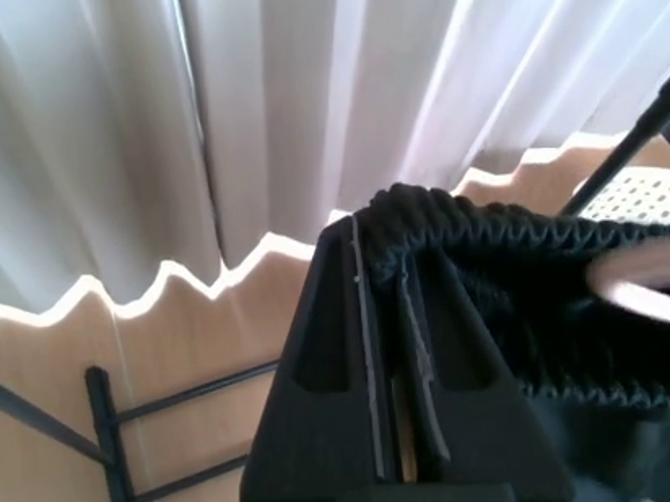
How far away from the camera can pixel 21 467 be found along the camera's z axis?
3.261 feet

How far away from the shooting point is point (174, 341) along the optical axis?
1.17 m

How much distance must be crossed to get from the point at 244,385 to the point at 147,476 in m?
0.26

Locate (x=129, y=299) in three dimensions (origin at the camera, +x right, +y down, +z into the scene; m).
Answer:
(-0.476, 0.113, 1.217)

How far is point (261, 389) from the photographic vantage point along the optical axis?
1133 mm

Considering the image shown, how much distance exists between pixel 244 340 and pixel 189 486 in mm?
320

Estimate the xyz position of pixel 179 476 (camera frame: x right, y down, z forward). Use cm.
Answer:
(-30.6, 44.5, 102.9)

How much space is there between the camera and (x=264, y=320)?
3.992ft

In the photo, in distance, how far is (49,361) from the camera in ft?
3.65

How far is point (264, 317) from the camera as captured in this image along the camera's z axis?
1222mm

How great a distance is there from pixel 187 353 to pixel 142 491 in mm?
287

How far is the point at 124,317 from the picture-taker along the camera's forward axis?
119.0cm

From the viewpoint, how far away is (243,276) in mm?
1273

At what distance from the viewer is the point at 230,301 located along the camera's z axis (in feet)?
4.05

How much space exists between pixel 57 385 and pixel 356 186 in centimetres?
75.5

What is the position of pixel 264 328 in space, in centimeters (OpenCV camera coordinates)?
(-16.2, 17.8, 120.7)

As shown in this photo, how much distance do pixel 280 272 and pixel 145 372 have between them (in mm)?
383
